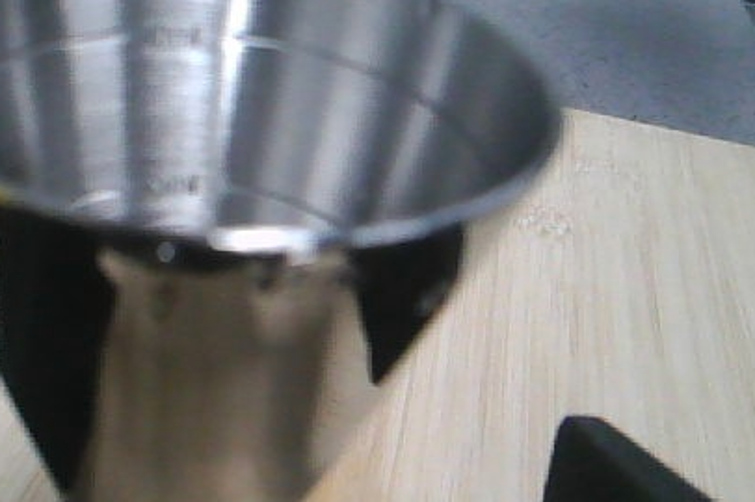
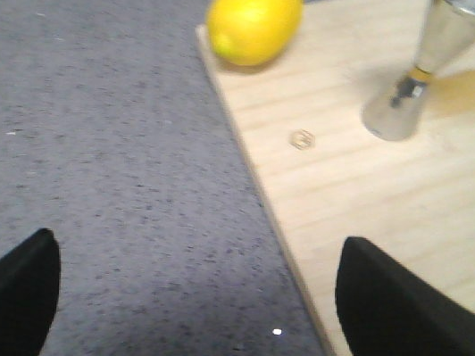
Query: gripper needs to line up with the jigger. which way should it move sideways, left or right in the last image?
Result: right
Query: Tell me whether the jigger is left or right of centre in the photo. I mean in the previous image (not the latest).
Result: left
